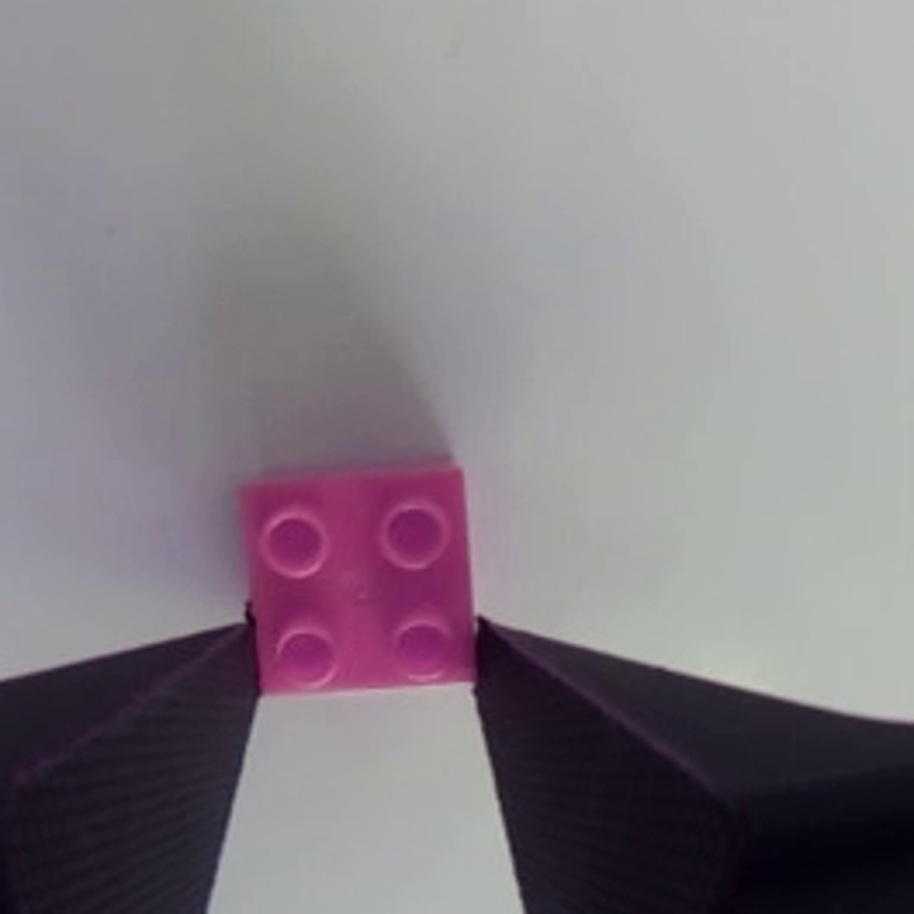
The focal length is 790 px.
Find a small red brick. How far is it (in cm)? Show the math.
Position in the image: (361, 559)
Endpoints: (349, 468), (366, 689)
Apparent size = sqrt((366 - 349)**2 + (689 - 468)**2) = 222 px
Real size ~ 3.4 cm
Depth = focal length * real size / apparent size = 790 * 3.4 / 222 = 12.1 cm
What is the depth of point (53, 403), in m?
0.126
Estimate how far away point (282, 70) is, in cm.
12.2
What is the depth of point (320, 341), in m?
0.124
